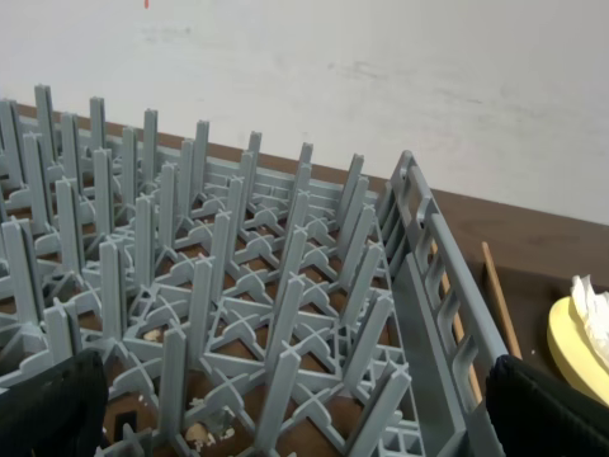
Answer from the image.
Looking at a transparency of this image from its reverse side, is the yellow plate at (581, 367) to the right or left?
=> left
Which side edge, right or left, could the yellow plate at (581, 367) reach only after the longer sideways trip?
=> left
